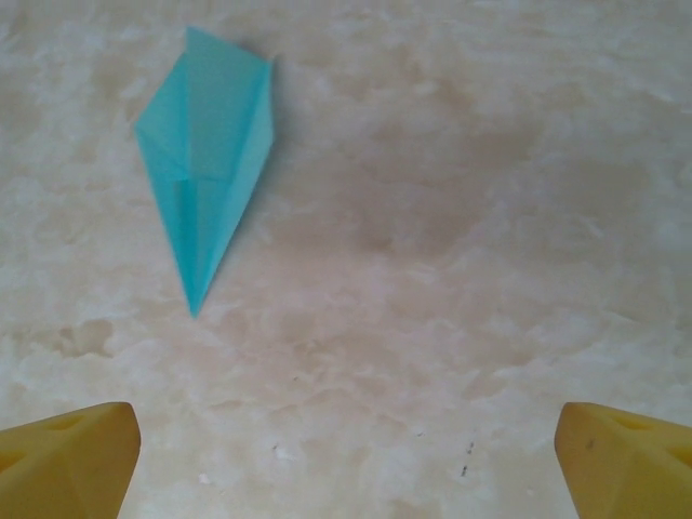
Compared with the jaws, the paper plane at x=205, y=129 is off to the left.
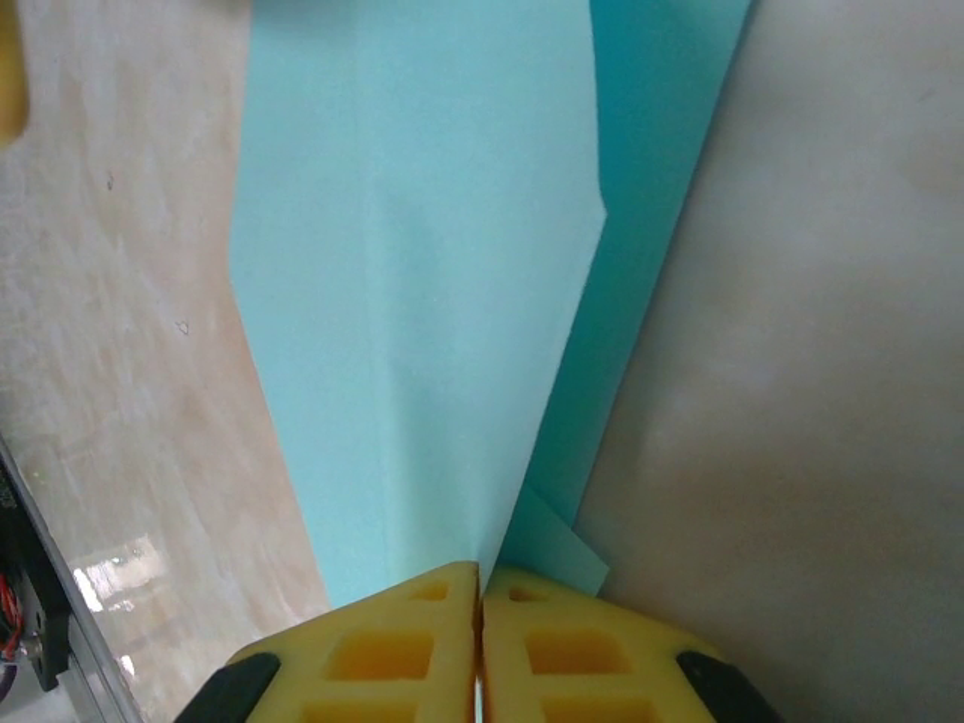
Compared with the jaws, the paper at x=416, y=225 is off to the left.
